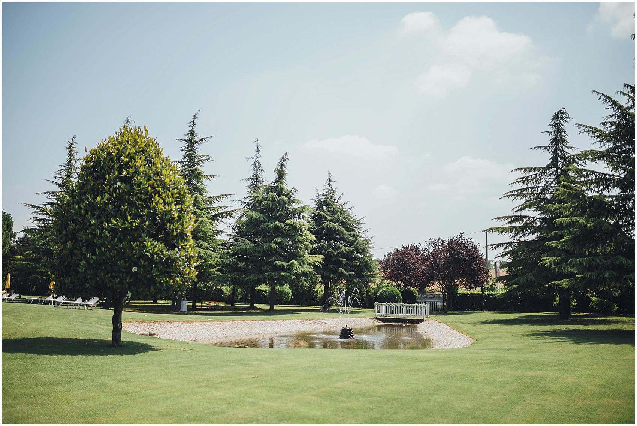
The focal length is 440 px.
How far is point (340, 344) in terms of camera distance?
52.0 ft

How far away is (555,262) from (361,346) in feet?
47.5

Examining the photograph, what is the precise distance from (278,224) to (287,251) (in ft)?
7.44

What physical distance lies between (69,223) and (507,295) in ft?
88.6

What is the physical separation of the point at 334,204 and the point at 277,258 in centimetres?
919

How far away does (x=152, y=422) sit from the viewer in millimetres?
5875

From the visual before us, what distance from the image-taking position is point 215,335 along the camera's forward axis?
17.9 m

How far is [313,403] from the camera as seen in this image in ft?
21.9

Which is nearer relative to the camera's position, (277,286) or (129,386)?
(129,386)

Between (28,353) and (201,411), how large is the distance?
606 centimetres

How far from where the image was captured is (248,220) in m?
32.5

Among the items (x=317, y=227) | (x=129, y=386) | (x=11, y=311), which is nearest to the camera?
(x=129, y=386)

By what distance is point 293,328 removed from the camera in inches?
854

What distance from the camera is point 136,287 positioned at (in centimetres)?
1127

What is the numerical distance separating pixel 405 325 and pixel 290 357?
641 inches

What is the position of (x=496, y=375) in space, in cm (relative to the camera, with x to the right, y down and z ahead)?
(349, 319, 854)

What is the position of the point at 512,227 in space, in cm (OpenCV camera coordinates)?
(1269, 96, 2853)

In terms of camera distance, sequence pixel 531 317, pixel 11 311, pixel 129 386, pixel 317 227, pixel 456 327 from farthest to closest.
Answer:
1. pixel 317 227
2. pixel 531 317
3. pixel 456 327
4. pixel 11 311
5. pixel 129 386

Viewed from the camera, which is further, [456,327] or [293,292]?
[293,292]

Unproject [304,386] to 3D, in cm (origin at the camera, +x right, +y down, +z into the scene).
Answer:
(-24, 305, 766)

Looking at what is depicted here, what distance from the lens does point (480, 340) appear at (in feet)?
54.0

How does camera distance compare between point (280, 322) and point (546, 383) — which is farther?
point (280, 322)

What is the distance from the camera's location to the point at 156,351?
11594 mm
